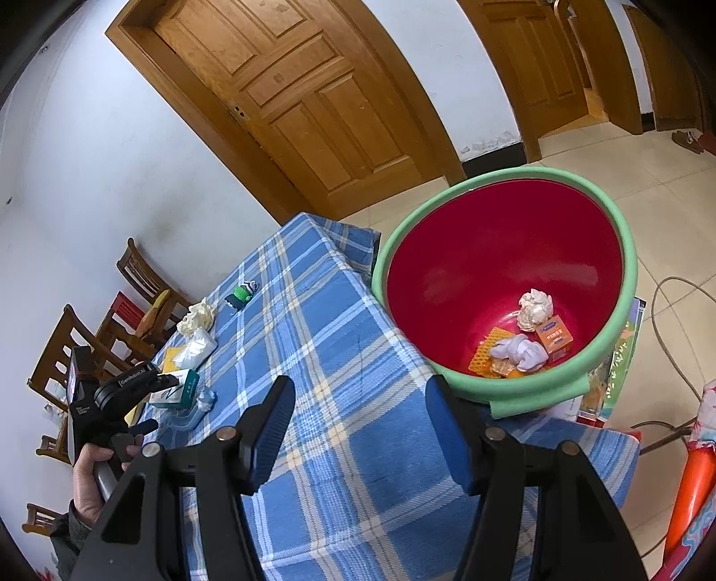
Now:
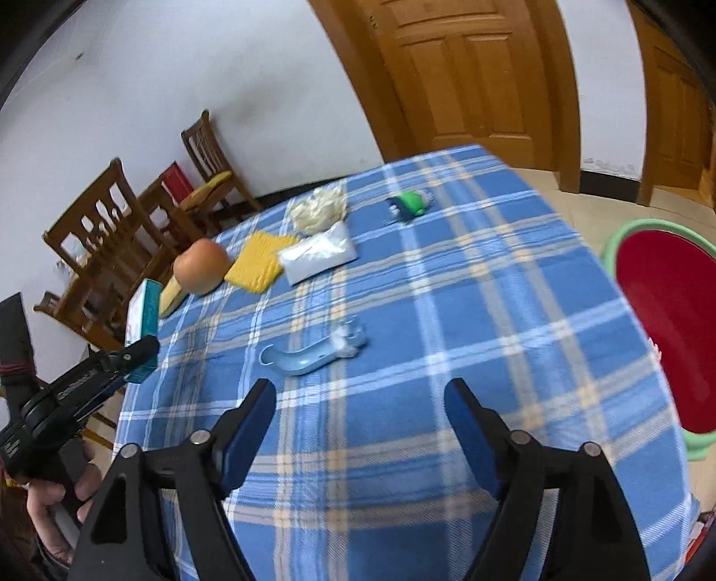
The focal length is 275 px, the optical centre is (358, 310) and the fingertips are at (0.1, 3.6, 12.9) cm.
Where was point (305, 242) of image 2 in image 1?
[185, 348]
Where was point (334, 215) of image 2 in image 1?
[206, 321]
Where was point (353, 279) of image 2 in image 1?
[214, 362]
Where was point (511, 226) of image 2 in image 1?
[294, 282]
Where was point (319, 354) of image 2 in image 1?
[196, 414]
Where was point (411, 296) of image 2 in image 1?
[236, 362]
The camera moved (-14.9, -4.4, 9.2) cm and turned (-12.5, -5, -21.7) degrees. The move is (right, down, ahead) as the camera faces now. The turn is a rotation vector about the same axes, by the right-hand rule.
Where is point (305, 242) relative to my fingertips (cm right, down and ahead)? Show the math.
Same point in image 1: (185, 348)
Lens distortion: too large to triangulate
Depth: about 24.1 cm
Right of the camera: about -4.8 cm
Down from the camera: about -6.2 cm
From the fingertips = (right, down, depth) - fingertips = (-4.8, -6.2, 24.1) - (0.1, 3.6, 12.9) = (-4.9, -9.8, 11.2) cm
Between the fingers? no
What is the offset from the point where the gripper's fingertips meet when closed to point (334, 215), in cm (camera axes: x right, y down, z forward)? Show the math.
Same point in image 1: (206, 321)
Lens distortion: too large to triangulate
Depth: about 27.7 cm
Right of the camera: about -2.6 cm
Down from the camera: about -10.1 cm
From the fingertips = (right, down, depth) - fingertips = (-2.6, -10.1, 27.7) - (0.1, 3.6, 12.9) = (-2.7, -13.7, 14.8) cm
Between the fingers? no
